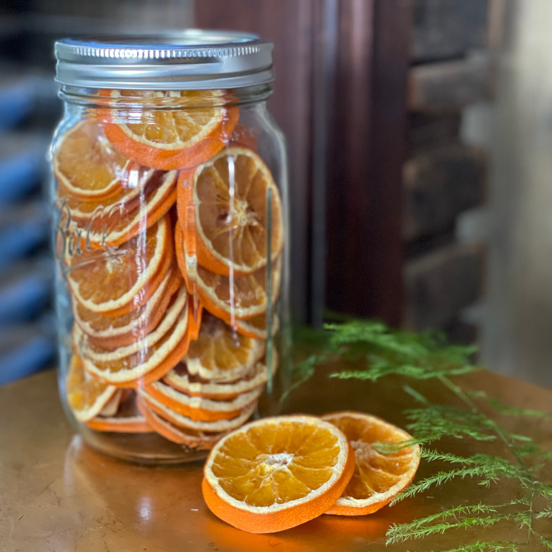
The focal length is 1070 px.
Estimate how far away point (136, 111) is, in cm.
43.8
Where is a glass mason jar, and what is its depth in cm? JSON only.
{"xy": [170, 242], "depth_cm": 44.2}
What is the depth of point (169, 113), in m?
0.44
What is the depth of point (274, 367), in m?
0.49
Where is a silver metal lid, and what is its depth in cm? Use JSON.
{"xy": [166, 60], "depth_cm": 42.1}
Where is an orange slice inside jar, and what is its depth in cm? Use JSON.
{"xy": [168, 125], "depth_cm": 43.5}
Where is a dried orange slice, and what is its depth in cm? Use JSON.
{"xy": [277, 473], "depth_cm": 41.8}
